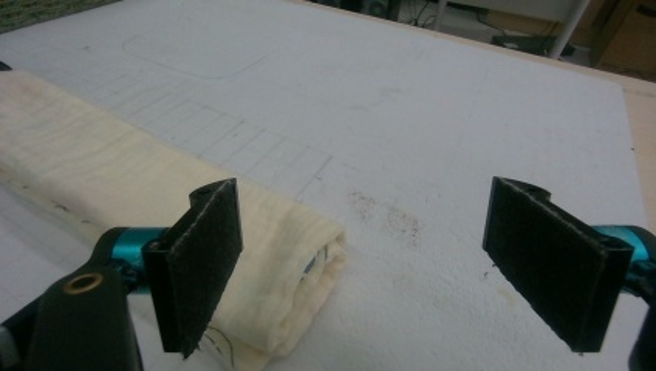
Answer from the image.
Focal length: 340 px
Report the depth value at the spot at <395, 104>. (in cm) 28.6 centimetres, roughly.
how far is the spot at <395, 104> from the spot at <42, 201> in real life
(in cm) Around 25.3 centimetres, point to point.
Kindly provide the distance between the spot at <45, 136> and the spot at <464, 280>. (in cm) Estimated: 26.1 centimetres.
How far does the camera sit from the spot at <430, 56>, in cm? I'd say 35.8 centimetres.
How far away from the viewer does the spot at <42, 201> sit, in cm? Roughly 18.8 centimetres from the viewpoint.
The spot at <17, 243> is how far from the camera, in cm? Looks like 17.6 centimetres.
